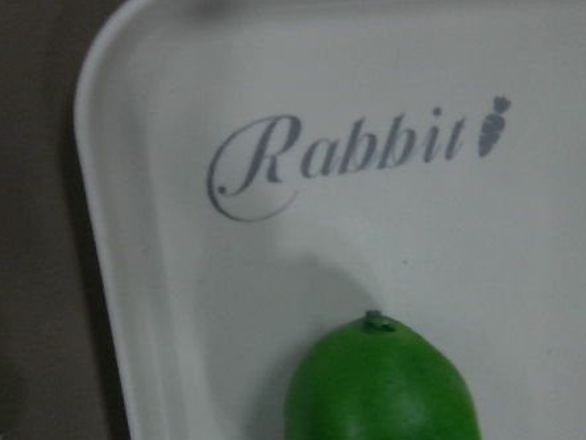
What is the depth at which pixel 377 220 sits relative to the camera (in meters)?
0.17

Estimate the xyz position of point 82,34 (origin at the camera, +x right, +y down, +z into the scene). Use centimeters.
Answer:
(-4.9, -4.3, 13.7)

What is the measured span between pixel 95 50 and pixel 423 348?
0.346 ft

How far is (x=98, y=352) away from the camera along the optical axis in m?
0.16

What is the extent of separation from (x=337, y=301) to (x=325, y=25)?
0.08 m

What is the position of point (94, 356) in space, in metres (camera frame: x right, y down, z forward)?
(-0.053, 0.036, 0.162)

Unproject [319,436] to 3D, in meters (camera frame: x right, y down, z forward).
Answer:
(0.006, 0.051, 0.146)

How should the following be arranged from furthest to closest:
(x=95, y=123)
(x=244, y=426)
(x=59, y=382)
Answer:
(x=244, y=426)
(x=59, y=382)
(x=95, y=123)

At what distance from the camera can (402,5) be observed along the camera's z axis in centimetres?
15.8

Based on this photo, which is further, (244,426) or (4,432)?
(244,426)

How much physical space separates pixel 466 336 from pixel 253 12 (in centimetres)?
11.8

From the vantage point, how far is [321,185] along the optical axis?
16.6 centimetres

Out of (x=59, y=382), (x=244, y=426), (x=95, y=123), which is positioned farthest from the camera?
(x=244, y=426)

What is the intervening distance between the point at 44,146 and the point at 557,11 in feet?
0.46

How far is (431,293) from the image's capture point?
18.7cm

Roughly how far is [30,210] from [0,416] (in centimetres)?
5.8

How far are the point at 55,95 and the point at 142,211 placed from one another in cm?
3.5

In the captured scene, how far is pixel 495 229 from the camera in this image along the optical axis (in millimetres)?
187

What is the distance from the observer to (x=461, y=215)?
0.598ft

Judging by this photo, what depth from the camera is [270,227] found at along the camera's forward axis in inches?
6.51

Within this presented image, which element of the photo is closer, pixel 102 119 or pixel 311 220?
pixel 102 119

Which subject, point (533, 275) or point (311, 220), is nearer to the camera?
point (311, 220)

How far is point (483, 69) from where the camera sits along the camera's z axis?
170 millimetres
